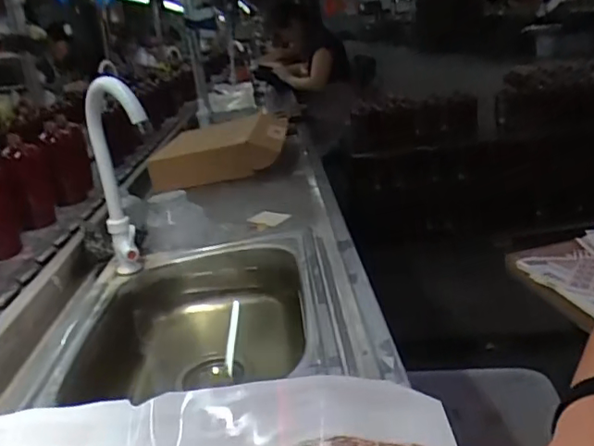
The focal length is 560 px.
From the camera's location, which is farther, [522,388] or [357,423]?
[522,388]

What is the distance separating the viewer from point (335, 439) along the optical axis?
0.448 meters

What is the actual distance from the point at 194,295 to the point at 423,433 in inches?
22.74

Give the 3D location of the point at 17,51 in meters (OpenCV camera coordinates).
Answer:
(-1.011, -0.620, 2.013)

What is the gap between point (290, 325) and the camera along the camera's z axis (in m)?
0.843

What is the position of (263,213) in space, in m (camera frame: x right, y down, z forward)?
(-0.066, -0.019, 1.093)

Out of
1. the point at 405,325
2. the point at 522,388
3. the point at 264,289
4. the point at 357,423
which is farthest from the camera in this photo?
the point at 405,325

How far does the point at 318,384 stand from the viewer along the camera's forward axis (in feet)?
1.667

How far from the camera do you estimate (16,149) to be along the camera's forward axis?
1.061 m

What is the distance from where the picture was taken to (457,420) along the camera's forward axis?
1220 mm

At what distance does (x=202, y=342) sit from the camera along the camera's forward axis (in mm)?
875

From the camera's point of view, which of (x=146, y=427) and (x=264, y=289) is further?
(x=264, y=289)

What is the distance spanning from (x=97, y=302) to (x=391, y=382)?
19.21 inches

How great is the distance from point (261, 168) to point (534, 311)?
1.011m

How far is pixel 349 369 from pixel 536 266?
32.80 inches

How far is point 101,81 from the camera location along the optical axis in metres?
0.719

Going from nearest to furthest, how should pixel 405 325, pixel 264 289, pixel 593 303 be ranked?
pixel 264 289 → pixel 593 303 → pixel 405 325

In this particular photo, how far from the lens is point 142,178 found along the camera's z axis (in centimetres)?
129.0

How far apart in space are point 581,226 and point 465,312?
1.117m

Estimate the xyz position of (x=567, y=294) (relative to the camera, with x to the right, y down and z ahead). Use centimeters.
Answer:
(52.6, 13.9, 108.3)

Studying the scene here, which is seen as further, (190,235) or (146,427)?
(190,235)

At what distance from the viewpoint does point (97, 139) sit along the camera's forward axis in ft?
2.508

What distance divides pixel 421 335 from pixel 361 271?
110.0 cm
